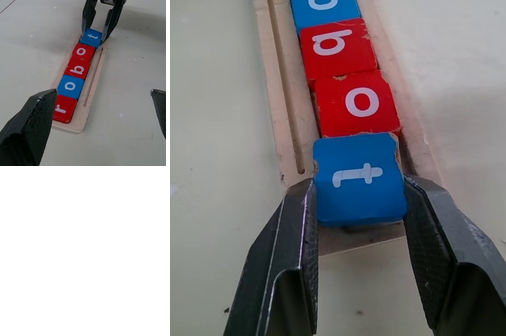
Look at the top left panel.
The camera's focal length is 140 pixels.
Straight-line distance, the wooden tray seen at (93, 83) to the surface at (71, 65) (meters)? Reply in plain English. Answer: Between the wooden tray seen at (93, 83) and the surface at (71, 65), the distance is 0.042 meters.
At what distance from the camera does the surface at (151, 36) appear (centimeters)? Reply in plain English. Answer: The depth of the surface at (151, 36) is 23.6 centimeters.
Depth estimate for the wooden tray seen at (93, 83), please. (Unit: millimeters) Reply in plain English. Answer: The wooden tray seen at (93, 83) has a depth from the camera of 189 millimeters.
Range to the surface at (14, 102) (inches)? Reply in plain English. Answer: The surface at (14, 102) appears at a camera distance of 7.4 inches.
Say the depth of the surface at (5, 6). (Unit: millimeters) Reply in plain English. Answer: The estimated depth of the surface at (5, 6) from the camera is 301 millimeters.
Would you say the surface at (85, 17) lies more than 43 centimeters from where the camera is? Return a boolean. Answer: False
